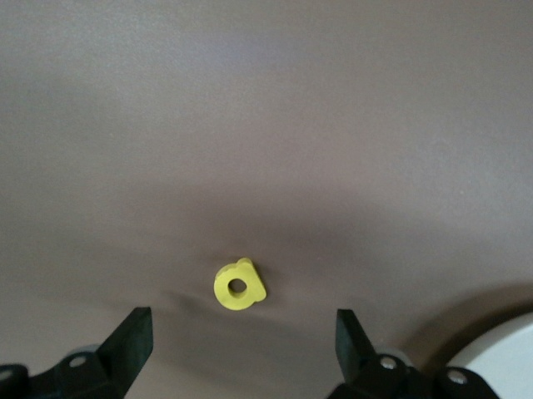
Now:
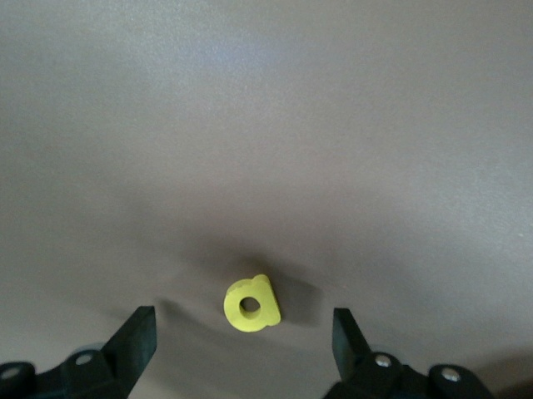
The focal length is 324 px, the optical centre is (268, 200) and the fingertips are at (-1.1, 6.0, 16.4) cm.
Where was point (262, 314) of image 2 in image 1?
[249, 293]
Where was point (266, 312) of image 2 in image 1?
[252, 290]
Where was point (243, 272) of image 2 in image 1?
[228, 257]
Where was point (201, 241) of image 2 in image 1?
[188, 235]
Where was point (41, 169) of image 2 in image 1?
[29, 191]
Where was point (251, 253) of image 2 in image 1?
[234, 240]
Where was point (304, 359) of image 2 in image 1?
[291, 330]
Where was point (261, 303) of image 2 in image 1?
[247, 283]
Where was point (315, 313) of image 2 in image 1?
[296, 286]
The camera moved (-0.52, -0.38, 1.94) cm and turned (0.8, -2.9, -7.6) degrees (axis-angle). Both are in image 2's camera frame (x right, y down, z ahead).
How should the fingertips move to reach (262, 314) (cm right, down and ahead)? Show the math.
Match in image 1: (249, 293)
Lens distortion: small
With the camera's turn undone = (249, 293) rotated by (-0.8, 2.9, 7.6) degrees = (253, 295)
Parallax in y = 295 − 314 = -19 px
Pixels from centre = 295 − 200 = 95 px
Depth = (focal length × move down − pixels from centre × move ahead) ÷ parallax = (324 × (-0.38) − 95 × 1.94) ÷ (-19) = (-123.12 − 184.3) ÷ (-19) = -307.42 ÷ (-19) = 16.2 cm
Right of the camera = (x − centre x) × depth ÷ focal length = (262 − 268) × 16.2 ÷ 324 = -0.3 cm
Down from the camera = (y − centre y) × depth ÷ focal length = (314 − 200) × 16.2 ÷ 324 = 5.7 cm
Offset = (right, down, depth) − fingertips = (-0.3, 5.7, 16.2) − (-1.1, 6.0, 16.4) = (0.8, -0.3, -0.2) cm
Is that point where the fingertips would close? yes
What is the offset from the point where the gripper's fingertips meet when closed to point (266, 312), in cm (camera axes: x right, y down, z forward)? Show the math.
Match in image 1: (252, 290)
Lens distortion: small
With the camera's turn undone = (252, 290) rotated by (-0.8, 2.9, 7.6) degrees = (256, 293)
Parallax in y = 293 − 312 = -19 px
Pixels from centre = 293 − 200 = 93 px
Depth = (focal length × move down − pixels from centre × move ahead) ÷ parallax = (324 × (-0.38) − 93 × 1.94) ÷ (-19) = (-123.12 − 180.42) ÷ (-19) = -303.54 ÷ (-19) = 16.0 cm
Right of the camera = (x − centre x) × depth ÷ focal length = (266 − 268) × 16.0 ÷ 324 = -0.1 cm
Down from the camera = (y − centre y) × depth ÷ focal length = (312 − 200) × 16.0 ÷ 324 = 5.5 cm
Offset = (right, down, depth) − fingertips = (-0.1, 5.5, 16.0) − (-1.1, 6.0, 16.4) = (1.0, -0.5, -0.4) cm
Is that point where the fingertips would close? yes
